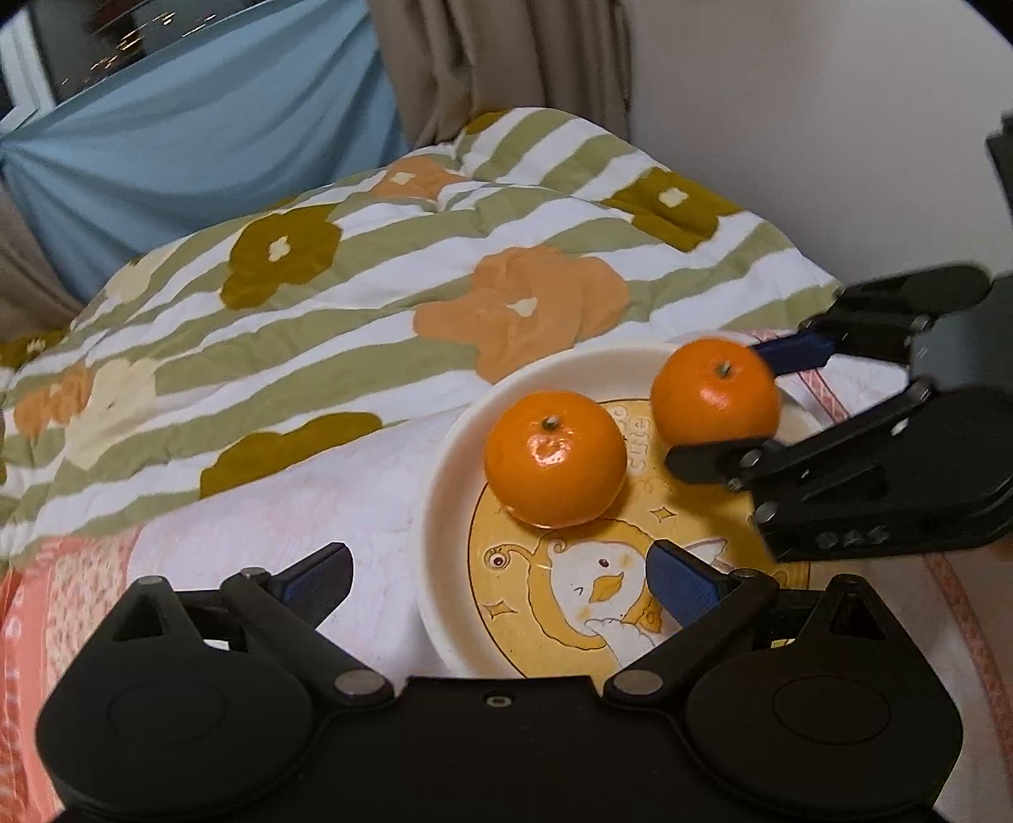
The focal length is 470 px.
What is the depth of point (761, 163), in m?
0.76
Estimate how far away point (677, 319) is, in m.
0.55
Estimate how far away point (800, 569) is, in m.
0.18
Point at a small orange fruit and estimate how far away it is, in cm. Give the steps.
Pixel: (554, 449)
Edge pixels: (484, 459), (626, 459)
Apparent size = 626 − 484 = 142 px
Real size ≈ 6.0 cm
Depth = focal length × real size ÷ apparent size = 470 × 6.0 ÷ 142 = 19.9 cm
